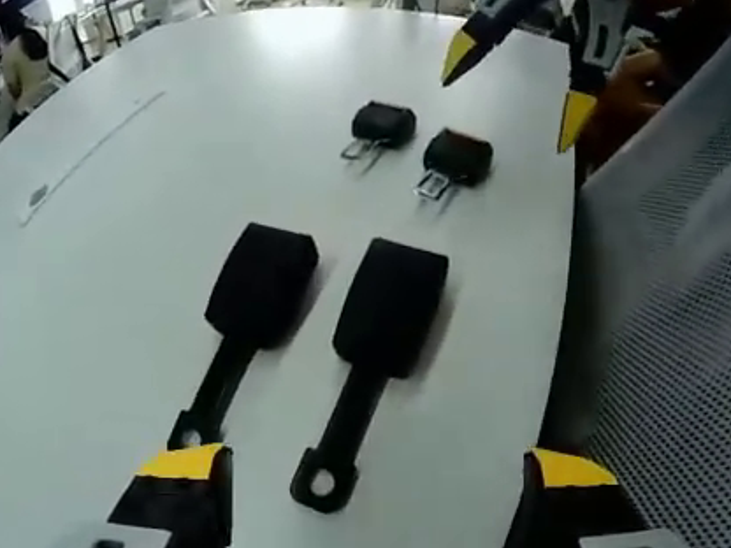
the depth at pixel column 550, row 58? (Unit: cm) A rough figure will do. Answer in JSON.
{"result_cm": 46}
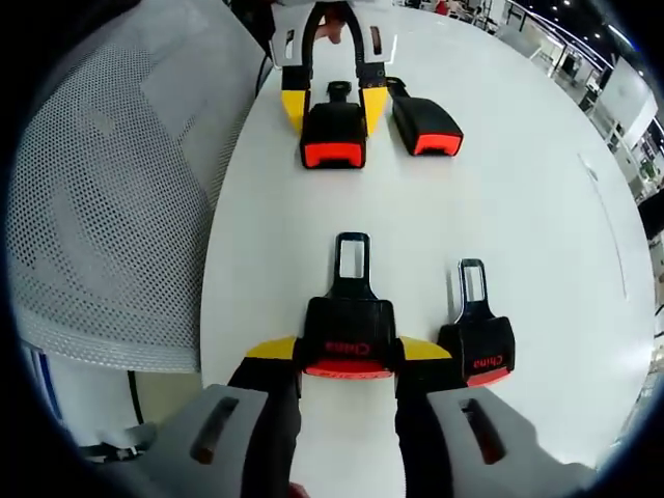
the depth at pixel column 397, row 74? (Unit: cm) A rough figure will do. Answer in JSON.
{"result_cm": 25}
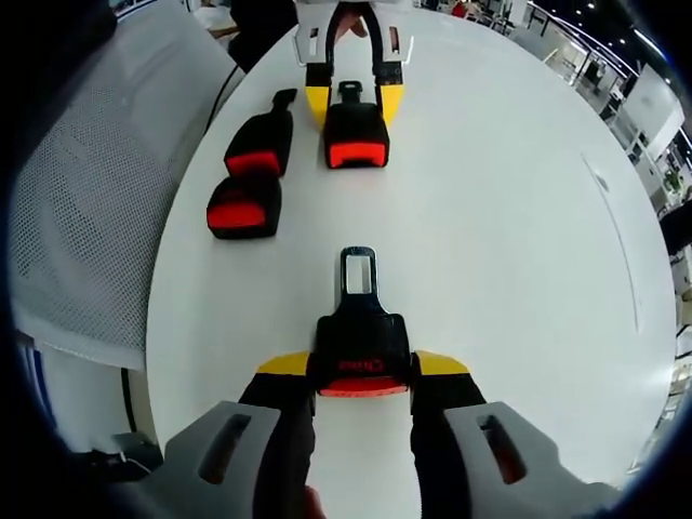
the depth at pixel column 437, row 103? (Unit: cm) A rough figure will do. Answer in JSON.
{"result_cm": 23}
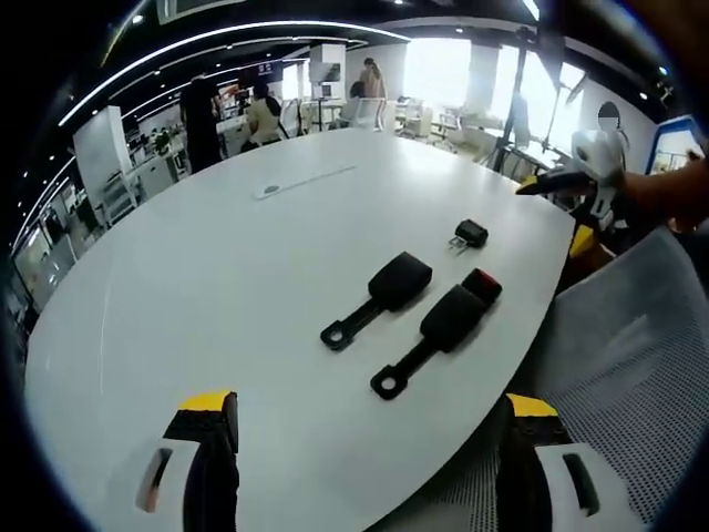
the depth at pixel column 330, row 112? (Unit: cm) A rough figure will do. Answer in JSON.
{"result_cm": 270}
